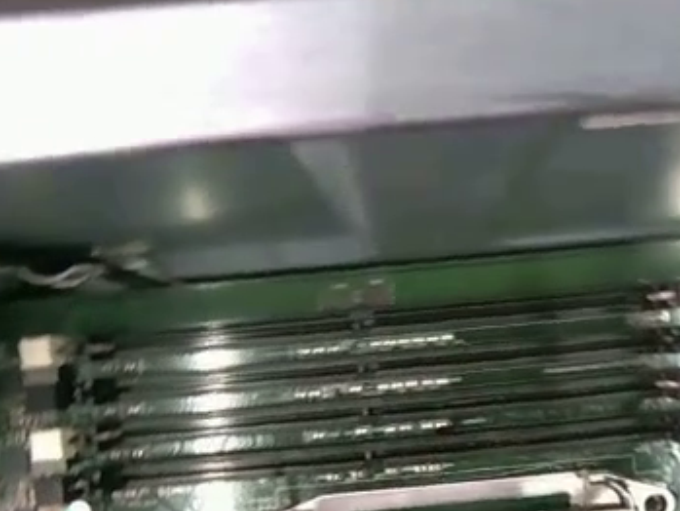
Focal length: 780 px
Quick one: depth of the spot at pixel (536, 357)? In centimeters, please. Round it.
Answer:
18 cm.
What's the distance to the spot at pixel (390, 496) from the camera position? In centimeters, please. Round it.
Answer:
Roughly 18 cm.
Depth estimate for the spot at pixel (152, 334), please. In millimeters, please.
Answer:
Looks like 187 mm.
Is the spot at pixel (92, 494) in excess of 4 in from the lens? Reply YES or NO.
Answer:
YES
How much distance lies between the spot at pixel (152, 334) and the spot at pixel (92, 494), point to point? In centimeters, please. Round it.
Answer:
About 4 cm apart.
